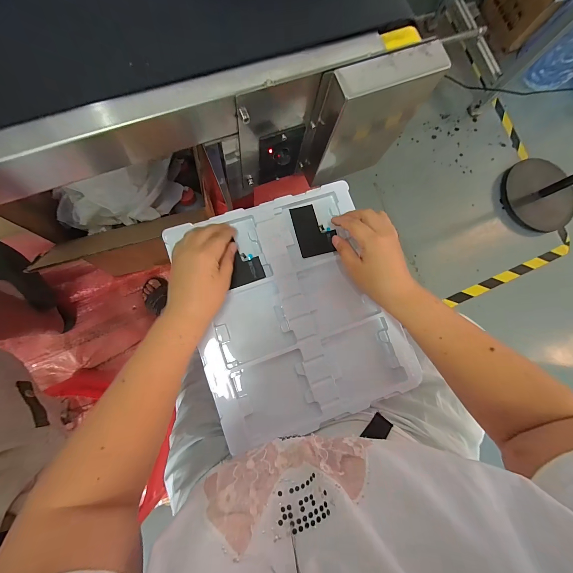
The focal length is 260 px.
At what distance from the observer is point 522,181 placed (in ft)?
3.794

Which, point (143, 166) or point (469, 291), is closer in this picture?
point (143, 166)

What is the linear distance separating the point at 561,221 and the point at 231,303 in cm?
153.6

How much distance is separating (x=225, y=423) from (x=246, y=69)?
384 mm

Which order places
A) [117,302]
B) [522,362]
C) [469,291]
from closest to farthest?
[522,362] → [117,302] → [469,291]

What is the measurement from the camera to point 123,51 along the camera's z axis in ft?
1.623

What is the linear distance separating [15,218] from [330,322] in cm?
67.4

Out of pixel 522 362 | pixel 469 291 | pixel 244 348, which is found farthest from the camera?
pixel 469 291

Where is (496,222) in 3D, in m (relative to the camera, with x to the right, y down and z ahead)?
(0.902, -0.277, 1.132)

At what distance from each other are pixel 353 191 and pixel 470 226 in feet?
1.716

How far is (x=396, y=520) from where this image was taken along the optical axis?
16.9 centimetres

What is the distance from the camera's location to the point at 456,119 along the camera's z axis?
3.882ft

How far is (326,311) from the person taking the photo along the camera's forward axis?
0.371 metres

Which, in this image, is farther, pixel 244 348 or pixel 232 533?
pixel 244 348

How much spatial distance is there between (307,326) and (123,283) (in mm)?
754

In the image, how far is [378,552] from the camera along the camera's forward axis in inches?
5.88

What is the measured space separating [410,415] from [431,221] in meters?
0.933

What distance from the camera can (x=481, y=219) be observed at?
44.13 inches

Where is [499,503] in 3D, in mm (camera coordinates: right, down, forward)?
(128, 130, 155)

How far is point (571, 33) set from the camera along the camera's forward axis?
41.91 inches

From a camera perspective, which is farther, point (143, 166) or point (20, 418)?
point (143, 166)

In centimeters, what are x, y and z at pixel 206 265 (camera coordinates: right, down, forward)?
(-9.0, -2.3, 28.8)

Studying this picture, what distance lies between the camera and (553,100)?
1.267m
